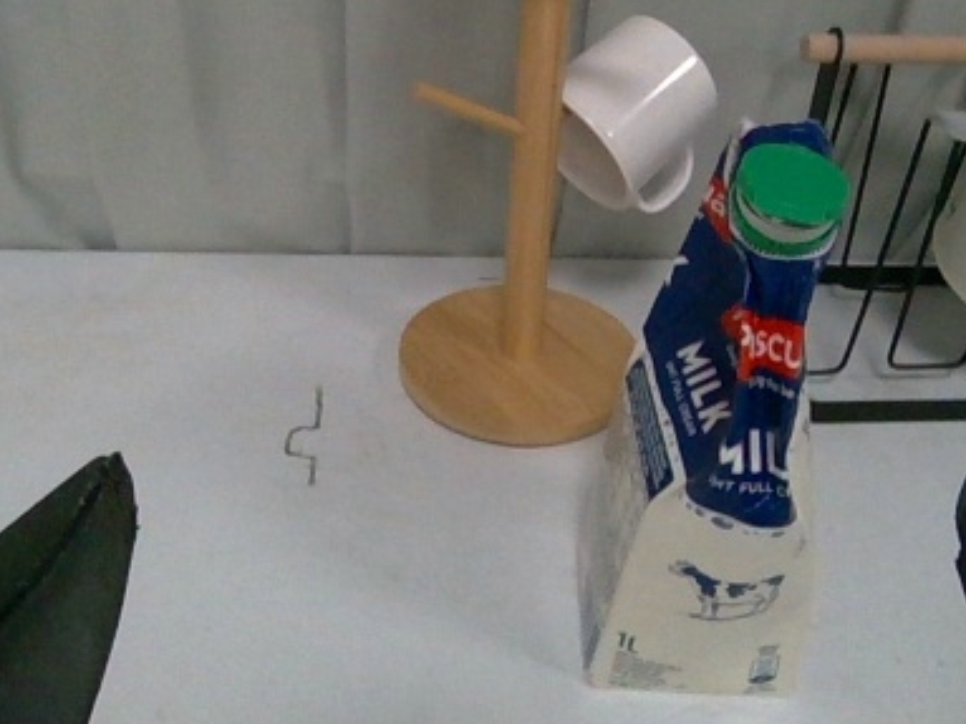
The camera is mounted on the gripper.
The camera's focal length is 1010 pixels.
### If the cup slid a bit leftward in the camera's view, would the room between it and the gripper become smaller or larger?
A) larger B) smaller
B

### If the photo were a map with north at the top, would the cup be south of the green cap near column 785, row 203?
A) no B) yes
A

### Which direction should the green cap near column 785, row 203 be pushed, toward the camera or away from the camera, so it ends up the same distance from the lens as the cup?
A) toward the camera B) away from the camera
B

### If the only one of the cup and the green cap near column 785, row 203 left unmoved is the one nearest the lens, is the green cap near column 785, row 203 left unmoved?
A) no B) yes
B

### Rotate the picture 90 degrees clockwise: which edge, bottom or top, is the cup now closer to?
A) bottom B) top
A

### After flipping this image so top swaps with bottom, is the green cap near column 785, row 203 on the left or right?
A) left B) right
B

